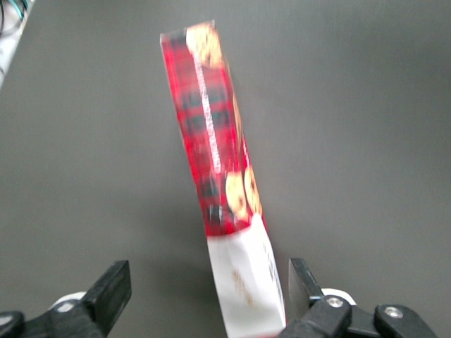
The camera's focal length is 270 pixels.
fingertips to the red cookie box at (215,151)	3 in
